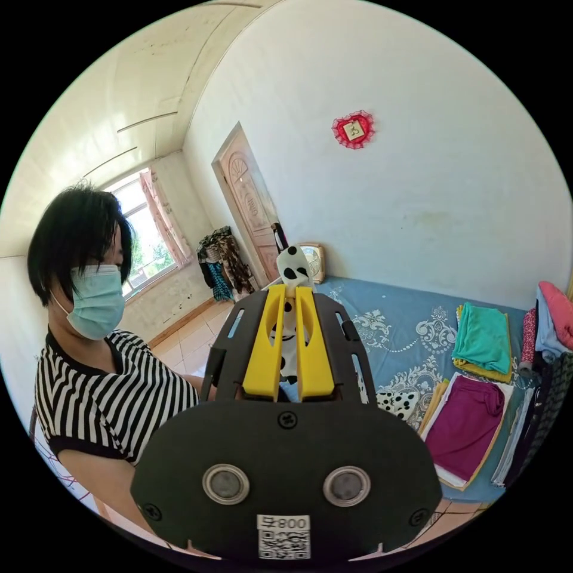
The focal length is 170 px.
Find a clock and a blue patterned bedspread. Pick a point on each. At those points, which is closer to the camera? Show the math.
Clock: at (313, 251), depth ≈ 162.4 cm
Blue patterned bedspread: at (409, 337), depth ≈ 80.3 cm
Compare the depths: 80.3 < 162.4
Closer to the camera: blue patterned bedspread
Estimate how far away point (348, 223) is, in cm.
125.2
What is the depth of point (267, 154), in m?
1.382
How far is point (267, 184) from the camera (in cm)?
162.8
